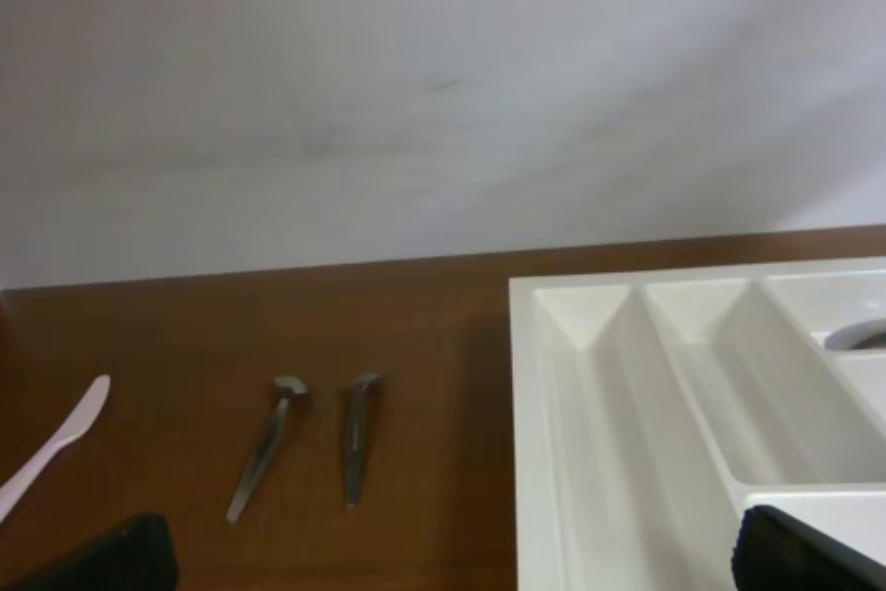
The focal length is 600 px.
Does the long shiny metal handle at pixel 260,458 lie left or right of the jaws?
left
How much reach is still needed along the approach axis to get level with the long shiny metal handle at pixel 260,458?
22.4 cm
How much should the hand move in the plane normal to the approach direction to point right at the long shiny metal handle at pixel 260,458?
12.3 cm to the left / 16.0 cm down
